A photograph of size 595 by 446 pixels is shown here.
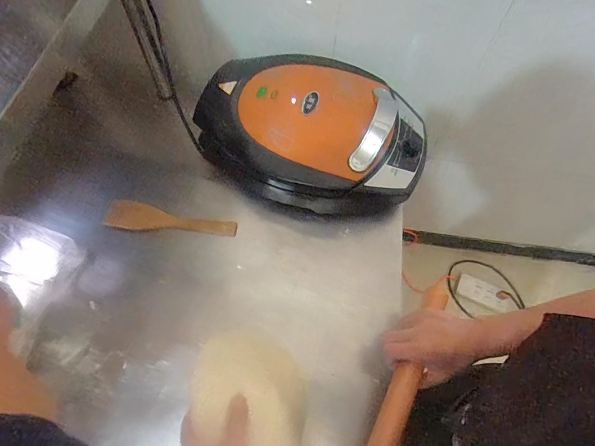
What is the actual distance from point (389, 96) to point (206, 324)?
1.693 ft

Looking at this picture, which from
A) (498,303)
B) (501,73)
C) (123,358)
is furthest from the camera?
(498,303)

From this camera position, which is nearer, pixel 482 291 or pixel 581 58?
pixel 581 58

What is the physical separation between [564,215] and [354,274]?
3.105 feet

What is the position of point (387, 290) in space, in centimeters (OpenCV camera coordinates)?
(15.2, 11.4, 60.3)

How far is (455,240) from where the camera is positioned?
1.38 meters

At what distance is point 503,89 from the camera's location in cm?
73.9

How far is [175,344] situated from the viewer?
0.56 meters

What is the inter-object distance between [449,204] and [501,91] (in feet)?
1.67

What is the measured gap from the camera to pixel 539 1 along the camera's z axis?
50.1cm

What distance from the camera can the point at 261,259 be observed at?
2.062 feet

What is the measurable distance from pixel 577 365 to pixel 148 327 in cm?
54.2

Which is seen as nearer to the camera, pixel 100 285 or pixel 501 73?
pixel 100 285

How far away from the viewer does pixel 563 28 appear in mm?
572

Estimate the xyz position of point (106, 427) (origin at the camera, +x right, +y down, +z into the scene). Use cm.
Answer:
(-27.0, 28.8, 50.1)

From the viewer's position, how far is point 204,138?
654 mm

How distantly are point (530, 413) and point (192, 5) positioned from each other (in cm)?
83.4

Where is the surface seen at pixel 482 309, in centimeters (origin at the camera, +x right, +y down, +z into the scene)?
(69.7, 32.7, 133.7)

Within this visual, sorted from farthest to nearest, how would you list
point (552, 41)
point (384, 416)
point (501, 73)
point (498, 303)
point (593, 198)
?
1. point (498, 303)
2. point (593, 198)
3. point (501, 73)
4. point (552, 41)
5. point (384, 416)

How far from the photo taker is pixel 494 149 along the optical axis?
930 mm

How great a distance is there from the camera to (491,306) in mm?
1333

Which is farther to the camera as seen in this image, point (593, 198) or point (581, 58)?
point (593, 198)

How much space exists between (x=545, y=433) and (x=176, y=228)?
57.5 cm
